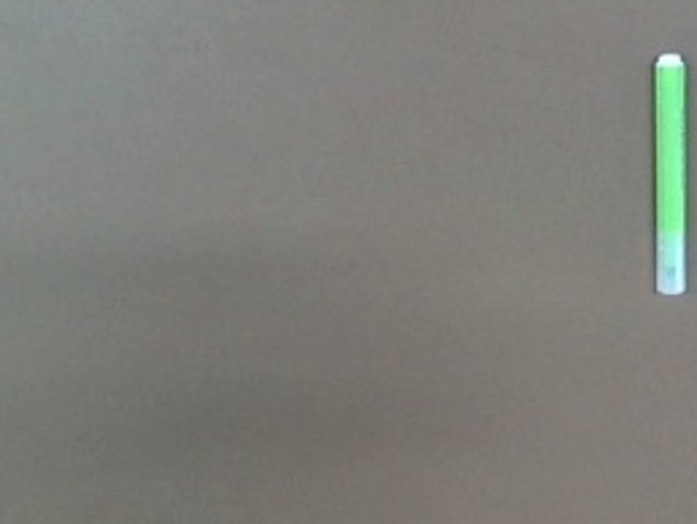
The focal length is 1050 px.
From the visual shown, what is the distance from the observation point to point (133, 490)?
673 mm

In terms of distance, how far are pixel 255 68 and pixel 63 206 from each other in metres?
0.143

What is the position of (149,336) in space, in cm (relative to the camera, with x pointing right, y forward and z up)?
(-11.5, 65.2, -4.4)

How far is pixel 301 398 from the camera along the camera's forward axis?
2.091ft

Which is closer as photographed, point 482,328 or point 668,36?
point 668,36

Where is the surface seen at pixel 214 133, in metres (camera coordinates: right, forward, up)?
(-0.074, 0.621, 0.074)

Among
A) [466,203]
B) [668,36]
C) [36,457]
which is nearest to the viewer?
[668,36]

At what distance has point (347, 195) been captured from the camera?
0.609 m

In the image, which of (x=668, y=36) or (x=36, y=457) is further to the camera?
(x=36, y=457)

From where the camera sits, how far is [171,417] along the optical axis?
659 mm

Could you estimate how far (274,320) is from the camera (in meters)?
0.633

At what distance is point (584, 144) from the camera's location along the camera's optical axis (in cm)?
57.2

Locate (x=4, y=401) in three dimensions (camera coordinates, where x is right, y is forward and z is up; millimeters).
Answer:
(-206, 682, -85)

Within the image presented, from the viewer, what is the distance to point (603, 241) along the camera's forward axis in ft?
1.899

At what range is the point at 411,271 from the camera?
608 millimetres

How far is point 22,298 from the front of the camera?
66.7 centimetres

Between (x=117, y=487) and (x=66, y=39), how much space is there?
0.270 metres

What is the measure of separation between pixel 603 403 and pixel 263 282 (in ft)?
0.692

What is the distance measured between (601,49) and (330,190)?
0.173m

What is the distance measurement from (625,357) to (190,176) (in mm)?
272

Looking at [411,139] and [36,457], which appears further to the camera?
[36,457]

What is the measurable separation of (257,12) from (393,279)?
0.169 metres

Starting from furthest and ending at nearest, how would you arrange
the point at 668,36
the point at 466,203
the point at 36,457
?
1. the point at 36,457
2. the point at 466,203
3. the point at 668,36
